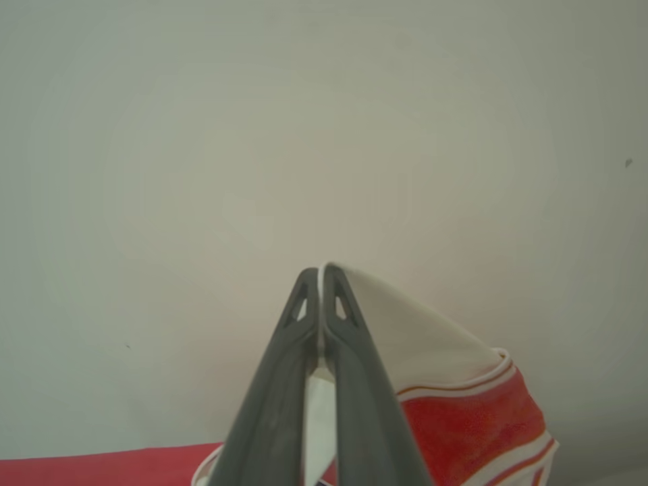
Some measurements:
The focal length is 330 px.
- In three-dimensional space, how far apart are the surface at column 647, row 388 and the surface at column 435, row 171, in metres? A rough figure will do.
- about 0.32 m
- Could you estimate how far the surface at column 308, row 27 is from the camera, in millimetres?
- about 339 mm
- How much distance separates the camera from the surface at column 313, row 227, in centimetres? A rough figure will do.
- about 38 cm
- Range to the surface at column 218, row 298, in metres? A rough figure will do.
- about 0.40 m
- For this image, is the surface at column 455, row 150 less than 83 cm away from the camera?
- yes
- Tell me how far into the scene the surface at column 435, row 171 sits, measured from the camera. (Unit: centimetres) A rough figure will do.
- about 35 cm
